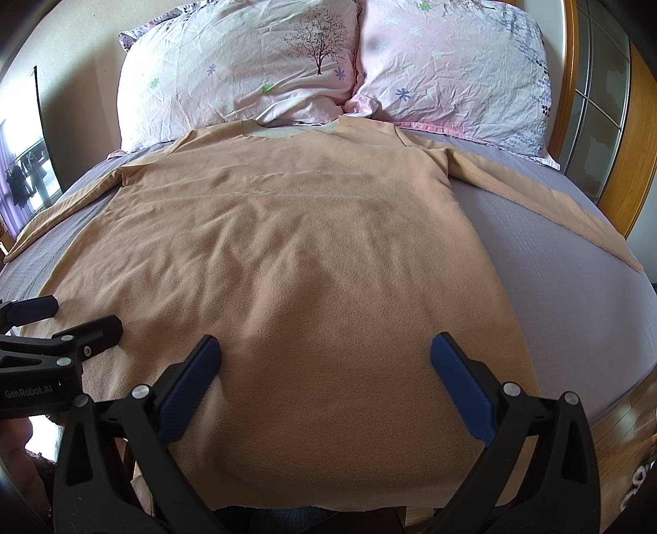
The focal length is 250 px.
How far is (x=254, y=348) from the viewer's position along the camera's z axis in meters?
0.114

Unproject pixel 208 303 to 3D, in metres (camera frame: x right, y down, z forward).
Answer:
(-0.067, 0.019, 0.131)

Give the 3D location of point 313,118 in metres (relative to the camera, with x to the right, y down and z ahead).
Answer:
(-0.026, -0.269, 0.389)

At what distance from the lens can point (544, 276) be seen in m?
0.160

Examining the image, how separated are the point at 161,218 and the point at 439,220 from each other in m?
0.233

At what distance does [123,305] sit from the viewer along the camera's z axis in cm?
12.4

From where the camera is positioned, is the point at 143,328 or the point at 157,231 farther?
the point at 157,231

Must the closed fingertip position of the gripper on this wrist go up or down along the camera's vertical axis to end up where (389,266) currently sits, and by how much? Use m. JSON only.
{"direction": "up", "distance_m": 0.039}

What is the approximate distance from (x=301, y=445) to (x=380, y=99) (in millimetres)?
484

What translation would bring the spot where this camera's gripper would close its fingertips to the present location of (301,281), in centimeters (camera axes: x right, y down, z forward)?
(-1.5, -3.0, 0.8)

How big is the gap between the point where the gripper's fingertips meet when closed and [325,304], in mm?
19

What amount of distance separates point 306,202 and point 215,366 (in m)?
0.134

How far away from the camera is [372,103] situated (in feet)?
1.225

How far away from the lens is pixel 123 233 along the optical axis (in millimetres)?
174

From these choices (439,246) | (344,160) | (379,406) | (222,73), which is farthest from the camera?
(222,73)

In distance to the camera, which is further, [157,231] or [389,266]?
[157,231]

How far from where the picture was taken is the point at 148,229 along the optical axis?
17.6cm

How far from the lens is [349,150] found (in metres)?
0.248

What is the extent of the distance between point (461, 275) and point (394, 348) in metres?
0.069

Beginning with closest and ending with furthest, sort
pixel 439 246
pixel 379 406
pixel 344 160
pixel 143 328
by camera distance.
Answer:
pixel 379 406 < pixel 143 328 < pixel 439 246 < pixel 344 160

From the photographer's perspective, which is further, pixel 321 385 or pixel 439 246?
pixel 439 246

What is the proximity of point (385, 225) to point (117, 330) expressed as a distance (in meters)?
0.189

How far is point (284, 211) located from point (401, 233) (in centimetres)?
8.6

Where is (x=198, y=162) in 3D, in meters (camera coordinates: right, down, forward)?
(-0.157, -0.130, 0.258)

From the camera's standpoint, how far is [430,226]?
17.3cm

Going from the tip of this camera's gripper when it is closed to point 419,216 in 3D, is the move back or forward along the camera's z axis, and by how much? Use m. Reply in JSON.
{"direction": "forward", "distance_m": 0.051}

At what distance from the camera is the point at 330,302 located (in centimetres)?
13.1
